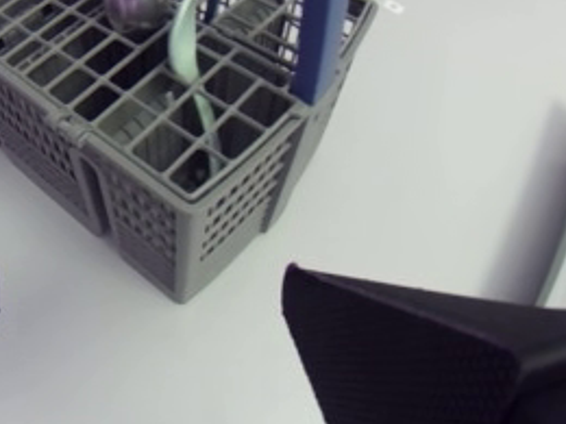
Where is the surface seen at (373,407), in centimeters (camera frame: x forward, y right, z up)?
(7.8, 1.6, -3.2)

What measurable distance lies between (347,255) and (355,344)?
21.2 centimetres

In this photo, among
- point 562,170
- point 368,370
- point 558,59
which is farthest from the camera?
point 558,59

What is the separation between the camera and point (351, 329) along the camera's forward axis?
0.085m

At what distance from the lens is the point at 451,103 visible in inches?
14.69

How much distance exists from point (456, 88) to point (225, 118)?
274mm

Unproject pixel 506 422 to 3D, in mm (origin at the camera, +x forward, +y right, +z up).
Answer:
(49, 27, -24)

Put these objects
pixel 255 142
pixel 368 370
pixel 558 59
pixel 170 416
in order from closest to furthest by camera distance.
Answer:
pixel 368 370, pixel 255 142, pixel 170 416, pixel 558 59

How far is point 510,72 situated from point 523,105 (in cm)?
3.7

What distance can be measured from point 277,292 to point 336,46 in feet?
0.490

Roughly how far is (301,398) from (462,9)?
38.6 cm

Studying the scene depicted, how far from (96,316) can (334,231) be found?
0.479 feet

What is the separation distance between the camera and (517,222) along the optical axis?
0.330 metres

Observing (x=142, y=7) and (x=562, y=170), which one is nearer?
(x=142, y=7)

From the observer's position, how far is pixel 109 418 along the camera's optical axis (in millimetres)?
226

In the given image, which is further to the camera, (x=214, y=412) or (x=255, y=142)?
(x=214, y=412)

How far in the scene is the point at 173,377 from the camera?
243mm

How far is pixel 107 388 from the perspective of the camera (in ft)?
0.763

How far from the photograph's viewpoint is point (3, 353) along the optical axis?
22.7cm

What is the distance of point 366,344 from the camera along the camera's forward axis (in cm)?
8.1

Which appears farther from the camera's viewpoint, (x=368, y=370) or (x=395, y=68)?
(x=395, y=68)

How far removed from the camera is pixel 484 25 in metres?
0.437

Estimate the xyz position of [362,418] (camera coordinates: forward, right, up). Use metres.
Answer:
(0.081, 0.015, -0.036)
